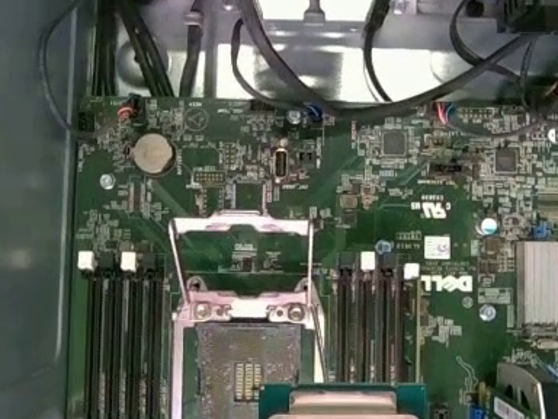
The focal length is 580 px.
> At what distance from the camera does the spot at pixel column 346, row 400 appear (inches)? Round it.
around 6 inches
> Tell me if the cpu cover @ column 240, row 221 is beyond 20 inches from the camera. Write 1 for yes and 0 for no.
0
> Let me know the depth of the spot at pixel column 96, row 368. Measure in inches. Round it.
around 11 inches
